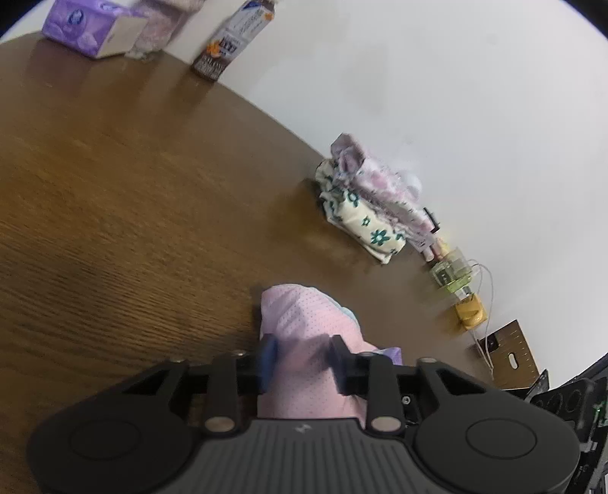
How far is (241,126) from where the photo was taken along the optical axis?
37.5 cm

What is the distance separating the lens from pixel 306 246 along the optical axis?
304 mm

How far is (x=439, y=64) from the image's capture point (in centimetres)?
44.6

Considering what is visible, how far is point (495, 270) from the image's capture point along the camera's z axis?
3.360ft

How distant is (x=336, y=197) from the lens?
1.261ft

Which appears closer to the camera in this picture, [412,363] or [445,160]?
[412,363]

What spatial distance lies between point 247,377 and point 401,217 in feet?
1.237

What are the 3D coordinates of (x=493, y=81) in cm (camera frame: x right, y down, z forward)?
(47.8, -48.6, 46.1)

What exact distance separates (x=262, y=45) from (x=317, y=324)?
53.9 cm

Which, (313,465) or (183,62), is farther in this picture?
(183,62)

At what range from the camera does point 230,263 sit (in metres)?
0.204

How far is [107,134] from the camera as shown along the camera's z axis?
172mm

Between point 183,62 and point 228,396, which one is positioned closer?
point 228,396

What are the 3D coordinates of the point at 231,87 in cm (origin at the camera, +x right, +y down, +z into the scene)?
(-14.5, -37.7, 46.3)

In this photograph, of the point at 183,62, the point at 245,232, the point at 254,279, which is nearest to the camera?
the point at 254,279

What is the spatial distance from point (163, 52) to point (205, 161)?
13.65 inches

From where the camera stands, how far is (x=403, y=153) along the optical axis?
2.057 ft

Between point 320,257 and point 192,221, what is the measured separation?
15.6 cm

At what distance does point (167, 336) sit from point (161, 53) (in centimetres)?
50.6

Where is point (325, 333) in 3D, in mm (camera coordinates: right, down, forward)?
(12, 34, 161)

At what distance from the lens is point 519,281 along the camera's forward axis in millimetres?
1117

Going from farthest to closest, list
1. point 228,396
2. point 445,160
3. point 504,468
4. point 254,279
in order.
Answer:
point 445,160, point 254,279, point 228,396, point 504,468

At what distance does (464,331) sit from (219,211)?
757mm
